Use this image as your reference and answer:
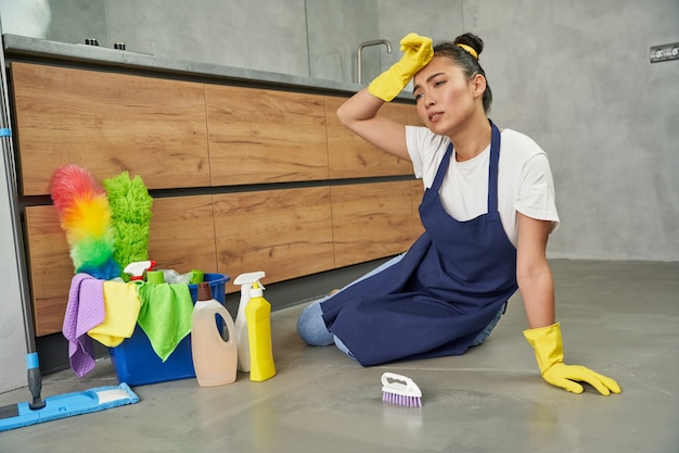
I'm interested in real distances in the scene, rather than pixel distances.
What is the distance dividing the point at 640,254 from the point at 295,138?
7.03 feet

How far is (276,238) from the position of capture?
8.52 feet

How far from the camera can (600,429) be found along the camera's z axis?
49.6 inches

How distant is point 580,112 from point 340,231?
177 cm

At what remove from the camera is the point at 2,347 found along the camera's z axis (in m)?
1.76

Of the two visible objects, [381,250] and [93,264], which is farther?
[381,250]

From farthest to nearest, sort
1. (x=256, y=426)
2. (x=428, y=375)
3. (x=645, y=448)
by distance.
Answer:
(x=428, y=375) > (x=256, y=426) > (x=645, y=448)

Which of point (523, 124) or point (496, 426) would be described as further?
point (523, 124)

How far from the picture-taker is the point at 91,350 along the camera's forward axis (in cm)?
177

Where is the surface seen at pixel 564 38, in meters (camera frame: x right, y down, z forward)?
(1.32, -1.10, 3.78)

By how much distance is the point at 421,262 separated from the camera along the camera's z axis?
194cm

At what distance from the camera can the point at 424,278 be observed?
1.91 metres

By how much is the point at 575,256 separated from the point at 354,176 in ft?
5.34

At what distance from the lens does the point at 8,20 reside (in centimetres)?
259

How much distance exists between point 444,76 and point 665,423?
3.09 ft

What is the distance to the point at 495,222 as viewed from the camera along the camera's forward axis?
64.7 inches

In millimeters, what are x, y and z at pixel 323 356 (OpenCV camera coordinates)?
(-48, 394, 1959)

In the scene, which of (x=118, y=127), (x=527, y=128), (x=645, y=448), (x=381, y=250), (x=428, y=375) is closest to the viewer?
(x=645, y=448)

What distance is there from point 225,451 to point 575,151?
10.3ft

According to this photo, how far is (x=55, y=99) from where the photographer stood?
6.08 ft

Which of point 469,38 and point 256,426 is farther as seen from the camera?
point 469,38

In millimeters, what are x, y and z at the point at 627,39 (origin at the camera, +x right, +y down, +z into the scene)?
(1581, -1024, 3549)

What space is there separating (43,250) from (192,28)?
1914 mm
